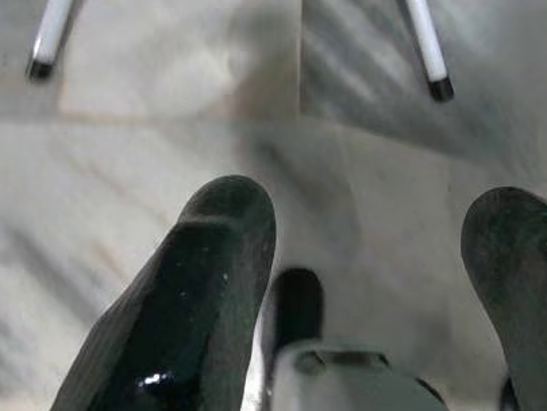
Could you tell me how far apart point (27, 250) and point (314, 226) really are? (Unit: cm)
33.7 cm
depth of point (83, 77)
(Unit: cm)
69.5 cm
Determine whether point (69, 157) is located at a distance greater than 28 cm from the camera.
yes
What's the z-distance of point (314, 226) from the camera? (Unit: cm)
67.6 cm
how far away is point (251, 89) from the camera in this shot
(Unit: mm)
692 mm
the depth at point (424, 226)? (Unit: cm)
67.4 cm
